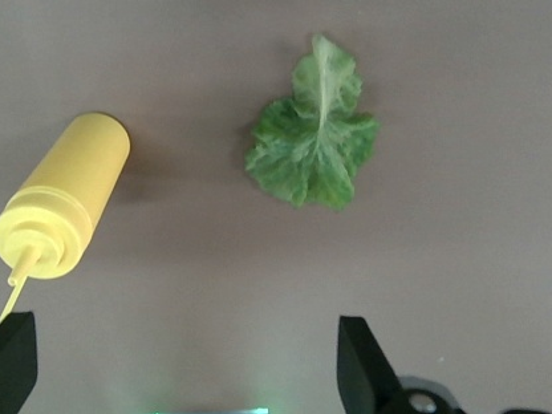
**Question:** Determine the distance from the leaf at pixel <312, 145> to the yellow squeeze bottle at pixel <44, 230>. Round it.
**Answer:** ~10 in

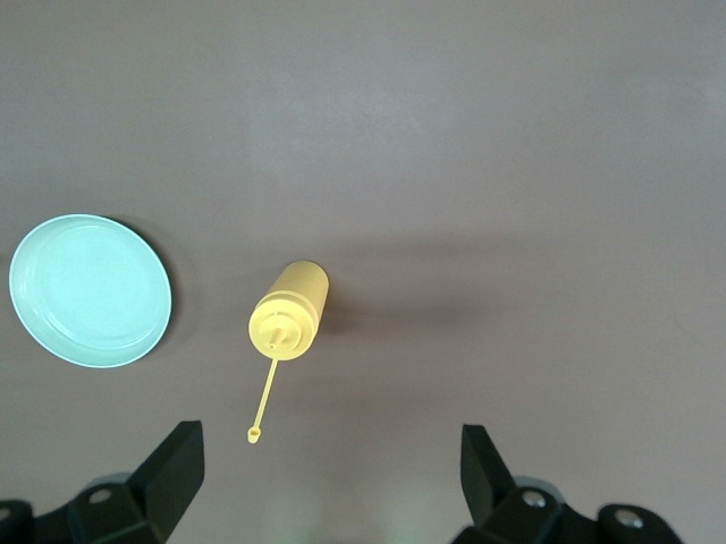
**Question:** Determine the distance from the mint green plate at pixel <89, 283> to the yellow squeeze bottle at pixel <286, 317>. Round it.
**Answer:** ~13 in

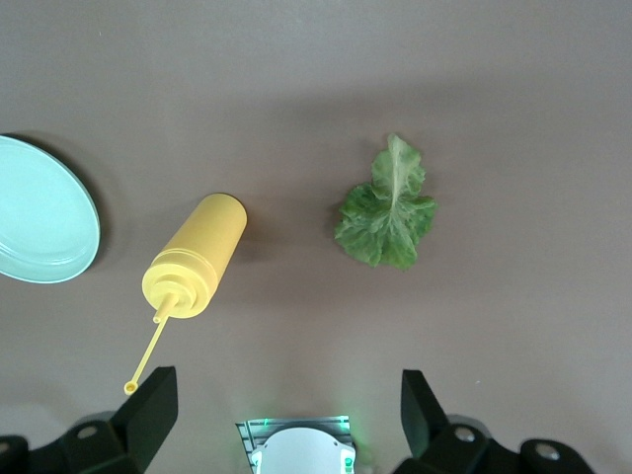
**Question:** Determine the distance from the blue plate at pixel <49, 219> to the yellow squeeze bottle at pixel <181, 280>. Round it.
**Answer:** ~11 in

